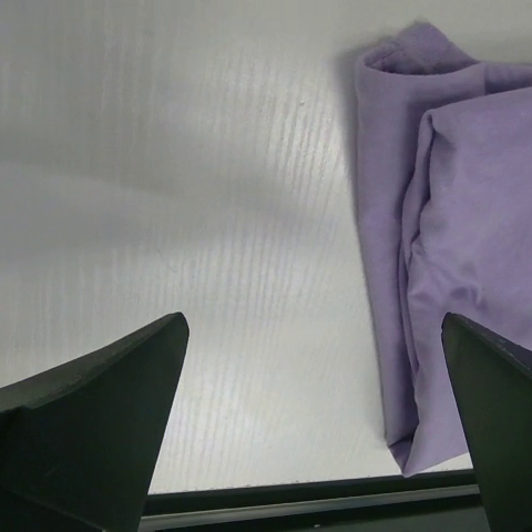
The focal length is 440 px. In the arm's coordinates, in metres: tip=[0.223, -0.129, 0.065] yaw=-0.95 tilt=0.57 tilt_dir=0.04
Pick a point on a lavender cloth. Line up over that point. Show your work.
Lavender cloth: pixel (512, 182)
Going straight down, the gripper lands at: (272, 263)
Gap right in the image ~ 0.102 m
Gap up in the image ~ 0.035 m
Image right, in the arm's axes = (cos(yaw), sin(yaw)) = (cos(-0.95), sin(-0.95)) = (0.582, -0.813)
Image up, in the arm's axes = (-sin(yaw), cos(yaw)) = (0.813, 0.582)
Move = gap right * image right + gap up * image up = 0.102 * (0.582, -0.813) + 0.035 * (0.813, 0.582) = (0.088, -0.063) m
New position = tip + move = (0.223, -0.129) + (0.088, -0.063) = (0.311, -0.192) m
Distance to move = sqrt(0.088**2 + (-0.063)**2) = 0.108 m
Lined up to begin with (within 0.02 m)? 0.108 >= 0.02, so no
